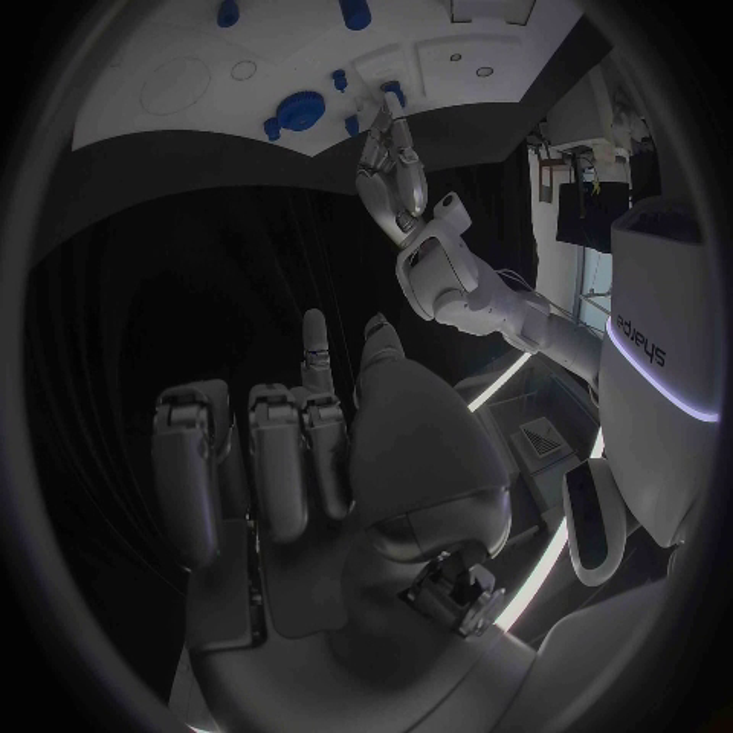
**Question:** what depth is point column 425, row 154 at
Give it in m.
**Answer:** 0.422 m.

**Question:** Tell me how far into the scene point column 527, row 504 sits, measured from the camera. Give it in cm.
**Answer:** 179.6 cm.

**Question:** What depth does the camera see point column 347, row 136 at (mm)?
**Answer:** 271 mm.

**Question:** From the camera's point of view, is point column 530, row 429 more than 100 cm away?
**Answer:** Yes.

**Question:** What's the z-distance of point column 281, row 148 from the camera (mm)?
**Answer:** 251 mm.

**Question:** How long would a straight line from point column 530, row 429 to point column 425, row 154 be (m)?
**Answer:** 2.971 m.

